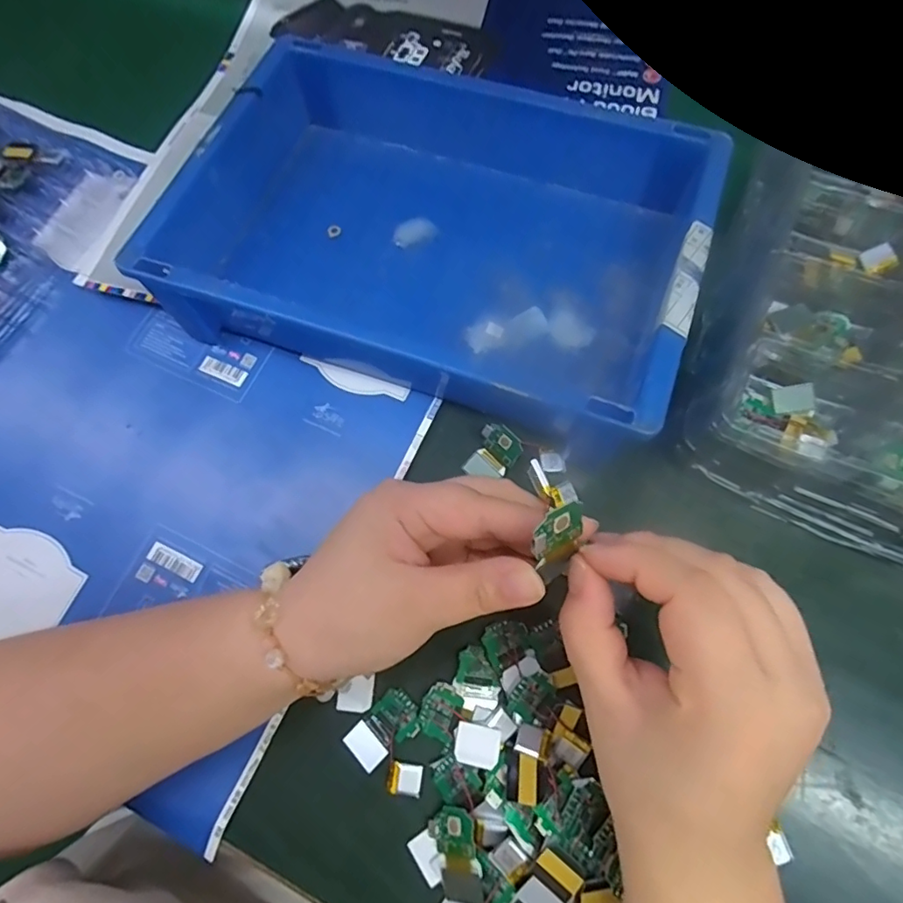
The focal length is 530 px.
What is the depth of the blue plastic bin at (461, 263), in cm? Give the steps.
Edge pixels: (171, 181), (697, 301)
True span ≈ 34.3 cm
Span in pixels = sqrt((697 - 171)^2 + (301 - 181)^2) = 540 px
Depth = focal length * true span / span in pixels = 530 * 34.3 / 540 = 33.7 cm
